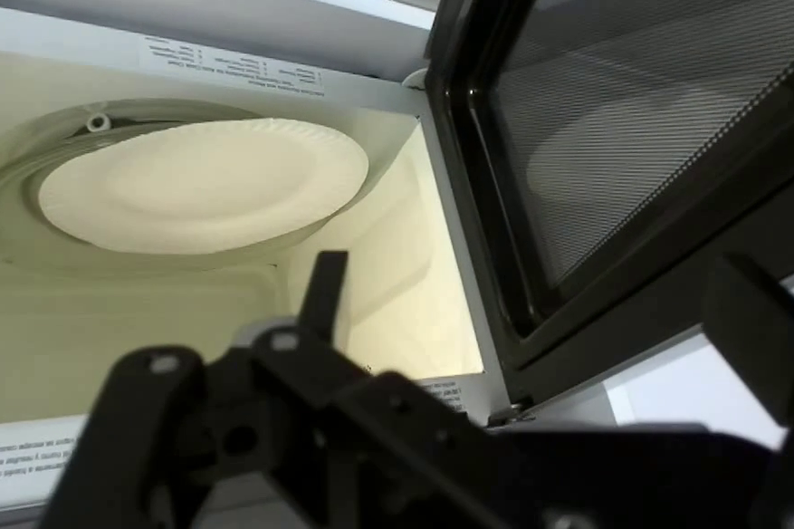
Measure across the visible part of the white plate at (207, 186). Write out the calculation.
Physical size ≈ 22.9 cm
Edges: (39, 207), (367, 170)
Size in pixels = sqrt((367 - 39)^2 + (207 - 170)^2) = 330 px
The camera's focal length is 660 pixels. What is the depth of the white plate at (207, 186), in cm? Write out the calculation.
Distance = focal length * physical size / size in pixels = 660 * 22.9 / 330 = 45.8 cm
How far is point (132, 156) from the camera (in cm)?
43.5
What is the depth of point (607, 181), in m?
0.33
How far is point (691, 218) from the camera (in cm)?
25.8
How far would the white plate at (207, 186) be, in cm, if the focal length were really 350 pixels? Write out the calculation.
Distance = focal length * physical size / size in pixels = 350 * 22.9 / 330 = 24.3 cm
